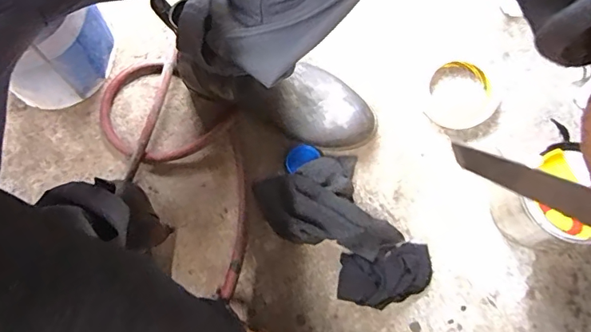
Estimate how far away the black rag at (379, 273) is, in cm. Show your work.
Edges: (337, 285), (432, 269)
Physical span ≈ 11.6 cm
Span in the image = √((432 - 337)² + (285 - 269)²) = 96 px
Focal length ≈ 470 px
Depth = focal length × physical span / span in the image = 470 × 11.6 / 96 = 56.8 cm
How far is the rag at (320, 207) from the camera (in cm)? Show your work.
Edges: (308, 162), (370, 259)
Physical span ≈ 14.2 cm
Span in the image = √((370 - 308)² + (259 - 162)²) = 115 px
Depth = focal length × physical span / span in the image = 470 × 14.2 / 115 = 58.0 cm
